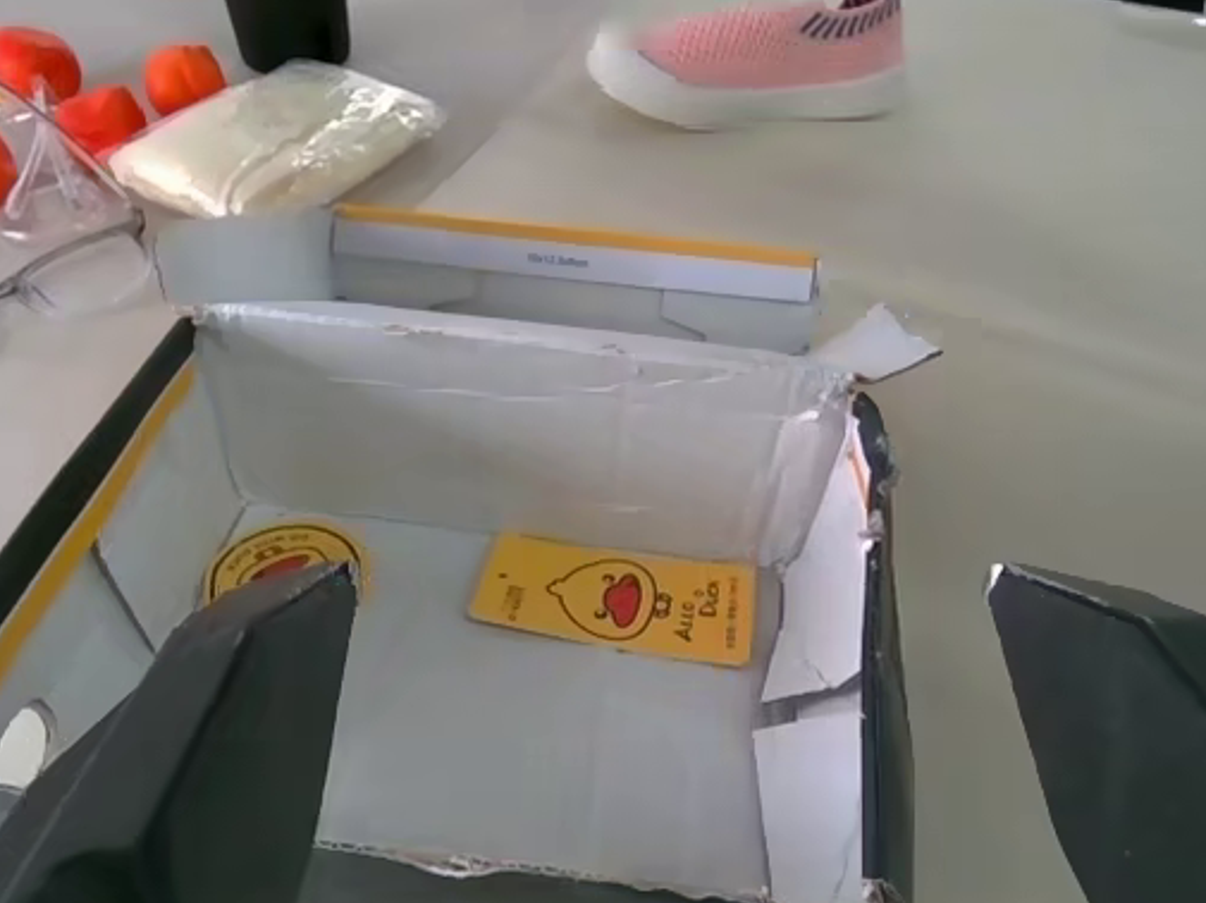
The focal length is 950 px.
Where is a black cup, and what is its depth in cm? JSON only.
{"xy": [285, 10], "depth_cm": 42.9}
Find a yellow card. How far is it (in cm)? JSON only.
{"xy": [612, 600], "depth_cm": 25.1}
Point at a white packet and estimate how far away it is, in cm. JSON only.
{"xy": [302, 137], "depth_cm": 37.5}
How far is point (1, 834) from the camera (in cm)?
6.0
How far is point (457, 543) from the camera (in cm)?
26.3
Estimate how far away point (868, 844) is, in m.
0.15
